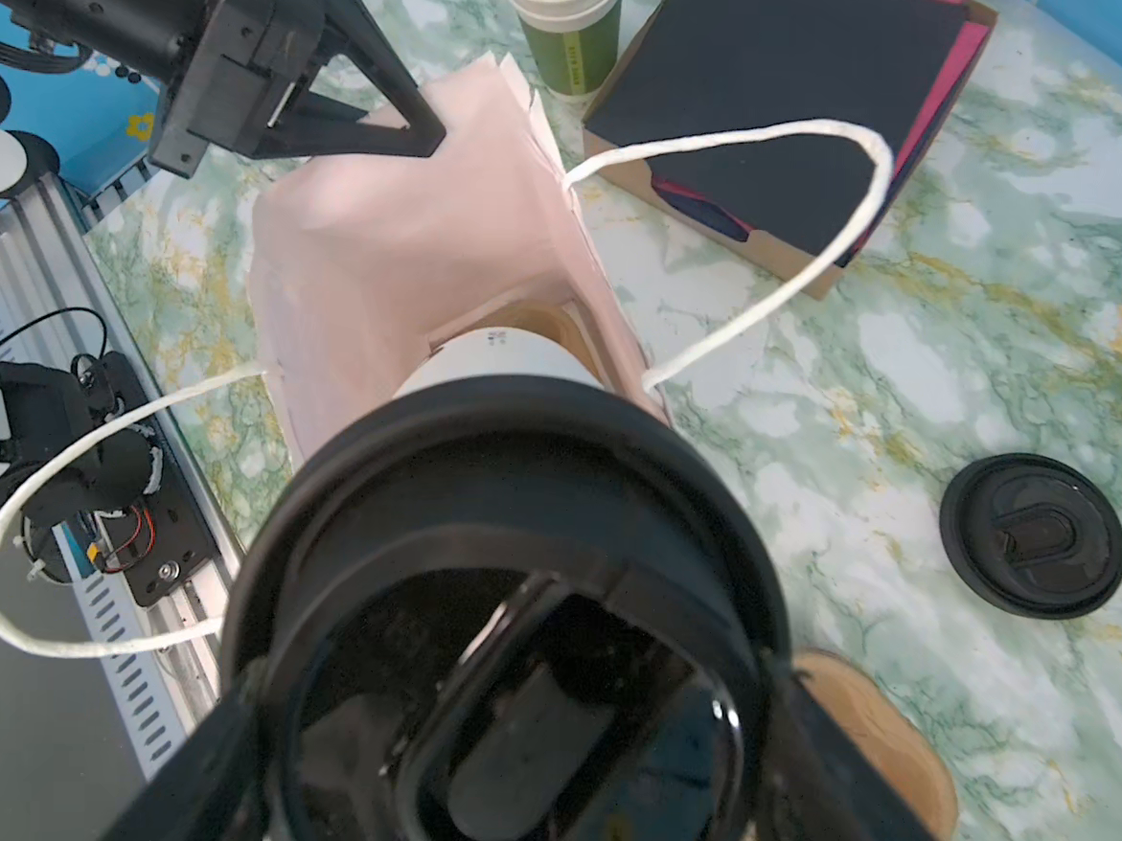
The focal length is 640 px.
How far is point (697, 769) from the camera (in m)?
0.084
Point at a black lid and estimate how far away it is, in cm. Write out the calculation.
Pixel: (1030, 526)
Opposite edges: (1008, 610), (1058, 461)
Size in the image = sqrt((1058 - 1008)^2 + (610 - 461)^2) = 157 px
True size ≈ 8.8 cm
Distance from the camera = focal length * true size / size in the image = 640 * 8.8 / 157 = 35.9 cm
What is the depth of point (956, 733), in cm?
37.9
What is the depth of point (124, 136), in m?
0.639
